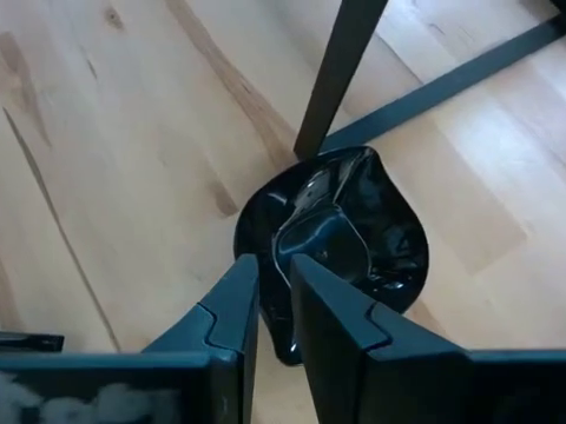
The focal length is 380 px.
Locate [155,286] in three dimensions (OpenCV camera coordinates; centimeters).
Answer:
(-6.5, 3.8, 18.9)

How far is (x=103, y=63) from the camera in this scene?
0.23m

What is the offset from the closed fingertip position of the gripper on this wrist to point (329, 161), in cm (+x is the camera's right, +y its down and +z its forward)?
(2.2, -4.2, 8.1)

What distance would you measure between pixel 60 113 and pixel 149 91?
2.07 inches

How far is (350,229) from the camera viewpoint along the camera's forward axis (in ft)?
0.62

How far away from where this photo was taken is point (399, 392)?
0.166 feet

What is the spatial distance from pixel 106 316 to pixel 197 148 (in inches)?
3.98

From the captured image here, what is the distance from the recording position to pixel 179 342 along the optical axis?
0.06 metres

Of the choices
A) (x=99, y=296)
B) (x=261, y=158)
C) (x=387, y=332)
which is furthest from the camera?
(x=261, y=158)

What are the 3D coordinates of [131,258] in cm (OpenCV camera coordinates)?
(-7.8, 2.4, 19.1)

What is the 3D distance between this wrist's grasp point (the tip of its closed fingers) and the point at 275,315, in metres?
0.06

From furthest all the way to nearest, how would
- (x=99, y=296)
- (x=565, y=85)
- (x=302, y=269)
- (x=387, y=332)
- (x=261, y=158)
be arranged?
1. (x=565, y=85)
2. (x=261, y=158)
3. (x=99, y=296)
4. (x=302, y=269)
5. (x=387, y=332)

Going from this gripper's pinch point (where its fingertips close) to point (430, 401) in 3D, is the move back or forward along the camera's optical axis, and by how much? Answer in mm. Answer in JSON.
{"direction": "back", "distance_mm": 66}

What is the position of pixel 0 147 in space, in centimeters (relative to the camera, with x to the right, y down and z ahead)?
(-15.8, -3.6, 19.9)

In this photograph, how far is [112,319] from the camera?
0.593ft

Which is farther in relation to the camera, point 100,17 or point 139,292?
point 100,17

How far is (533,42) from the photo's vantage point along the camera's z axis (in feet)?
0.90

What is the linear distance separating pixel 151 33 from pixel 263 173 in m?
0.12

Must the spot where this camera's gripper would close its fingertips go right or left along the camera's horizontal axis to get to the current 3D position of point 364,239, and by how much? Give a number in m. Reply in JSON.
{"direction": "right", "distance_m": 0.039}

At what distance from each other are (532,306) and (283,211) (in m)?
0.14

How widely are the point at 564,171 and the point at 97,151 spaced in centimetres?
27.4

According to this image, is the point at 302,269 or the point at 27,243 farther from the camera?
the point at 27,243

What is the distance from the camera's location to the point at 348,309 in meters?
0.07

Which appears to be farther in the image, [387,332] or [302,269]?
[302,269]

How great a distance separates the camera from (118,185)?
20.2cm

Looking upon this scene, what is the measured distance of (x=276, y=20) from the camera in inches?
9.95

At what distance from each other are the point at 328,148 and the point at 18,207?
174 millimetres
